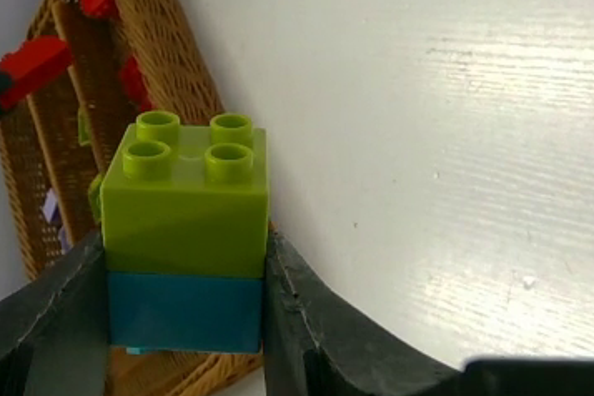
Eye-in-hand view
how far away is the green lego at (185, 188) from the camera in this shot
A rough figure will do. about 5 inches
